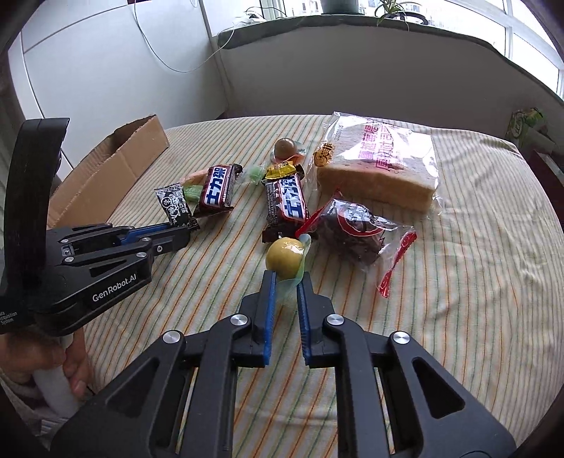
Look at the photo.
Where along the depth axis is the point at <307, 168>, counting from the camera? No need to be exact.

22 cm

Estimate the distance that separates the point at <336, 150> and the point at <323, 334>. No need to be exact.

14 cm

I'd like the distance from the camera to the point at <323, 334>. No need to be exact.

7 cm

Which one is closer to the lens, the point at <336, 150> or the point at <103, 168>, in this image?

the point at <336, 150>

